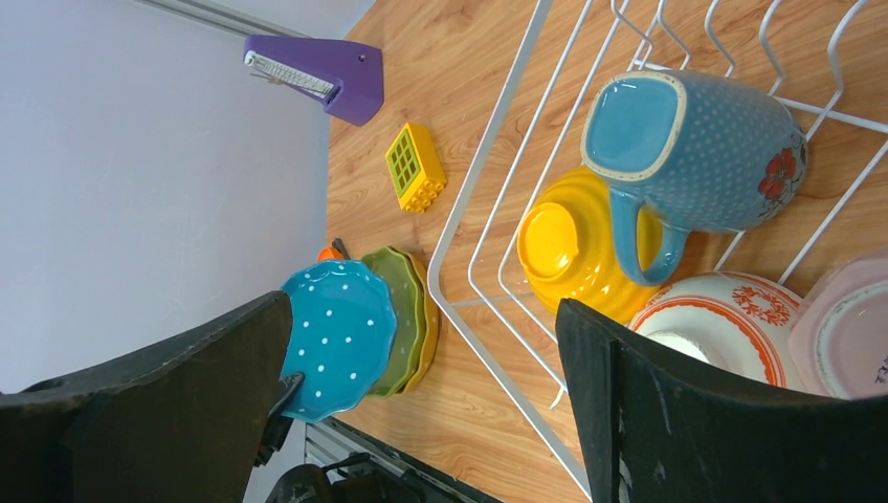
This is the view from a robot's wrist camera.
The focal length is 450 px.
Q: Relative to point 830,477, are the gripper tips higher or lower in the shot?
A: higher
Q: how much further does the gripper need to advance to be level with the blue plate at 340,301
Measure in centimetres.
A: 22.1 cm
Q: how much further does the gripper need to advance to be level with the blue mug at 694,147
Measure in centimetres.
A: 7.5 cm
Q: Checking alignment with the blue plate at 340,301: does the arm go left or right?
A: left
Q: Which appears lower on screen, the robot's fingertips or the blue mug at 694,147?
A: the robot's fingertips
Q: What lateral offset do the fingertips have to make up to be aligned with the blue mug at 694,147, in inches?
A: right 4.6 in
